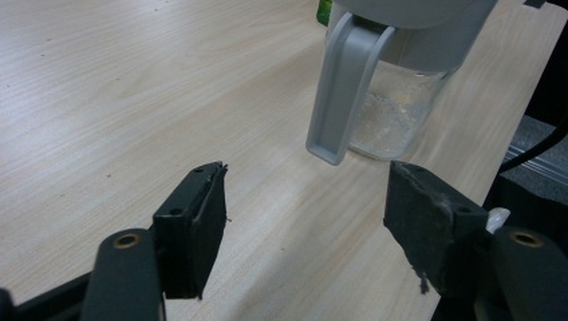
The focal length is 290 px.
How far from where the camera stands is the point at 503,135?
8.53 inches

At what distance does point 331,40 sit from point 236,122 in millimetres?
99

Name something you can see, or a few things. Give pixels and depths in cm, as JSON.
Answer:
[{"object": "grey handle", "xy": [342, 86], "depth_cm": 13.4}]

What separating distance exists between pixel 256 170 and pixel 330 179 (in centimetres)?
4.6

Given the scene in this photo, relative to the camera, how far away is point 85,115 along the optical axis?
0.650 ft

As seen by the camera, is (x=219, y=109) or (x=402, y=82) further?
(x=219, y=109)

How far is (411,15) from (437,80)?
5.3 centimetres

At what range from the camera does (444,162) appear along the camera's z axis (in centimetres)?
19.3

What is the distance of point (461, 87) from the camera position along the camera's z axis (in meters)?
0.257

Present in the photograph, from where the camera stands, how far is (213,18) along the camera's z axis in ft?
1.047

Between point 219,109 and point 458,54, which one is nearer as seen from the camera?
point 458,54

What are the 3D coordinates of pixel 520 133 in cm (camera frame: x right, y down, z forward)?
(102.0, -11.5, 123.3)

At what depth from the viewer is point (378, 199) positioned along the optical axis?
171 millimetres

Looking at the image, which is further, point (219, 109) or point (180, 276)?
point (219, 109)

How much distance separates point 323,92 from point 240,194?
7.3 cm

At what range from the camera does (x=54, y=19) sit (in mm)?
291

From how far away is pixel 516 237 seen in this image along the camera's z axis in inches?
2.43

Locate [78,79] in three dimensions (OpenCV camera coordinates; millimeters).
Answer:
(-160, -63, 226)
